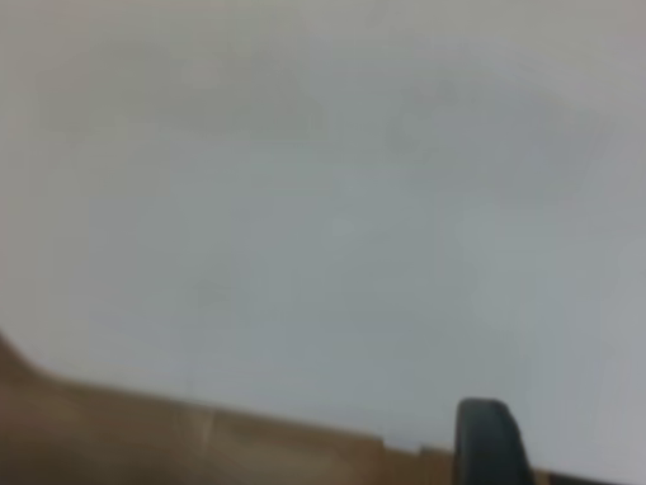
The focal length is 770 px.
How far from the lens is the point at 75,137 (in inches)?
16.52

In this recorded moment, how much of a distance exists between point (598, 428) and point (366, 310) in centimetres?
13.2

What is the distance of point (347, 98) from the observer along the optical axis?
428mm

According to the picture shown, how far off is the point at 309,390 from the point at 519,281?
12.5 centimetres

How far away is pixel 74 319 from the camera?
399mm

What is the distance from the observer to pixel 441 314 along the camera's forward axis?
1.324 feet

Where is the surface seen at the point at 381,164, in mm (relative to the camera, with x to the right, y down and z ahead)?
(32, -43, 421)

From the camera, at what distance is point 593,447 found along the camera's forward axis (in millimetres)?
390

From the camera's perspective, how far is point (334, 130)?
42.4cm

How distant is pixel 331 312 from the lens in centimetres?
40.3

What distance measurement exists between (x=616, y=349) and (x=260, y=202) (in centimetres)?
20.1

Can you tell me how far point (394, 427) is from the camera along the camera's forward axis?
390 millimetres

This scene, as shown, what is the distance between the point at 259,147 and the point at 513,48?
15.2 centimetres

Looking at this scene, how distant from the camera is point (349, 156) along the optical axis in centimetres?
42.1

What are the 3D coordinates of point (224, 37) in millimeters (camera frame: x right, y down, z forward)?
(-55, -114, 434)

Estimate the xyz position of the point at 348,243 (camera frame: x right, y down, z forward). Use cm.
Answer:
(1.4, 0.0, 41.1)

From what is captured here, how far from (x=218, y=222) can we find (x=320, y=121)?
0.079 m

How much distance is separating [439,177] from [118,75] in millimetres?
184
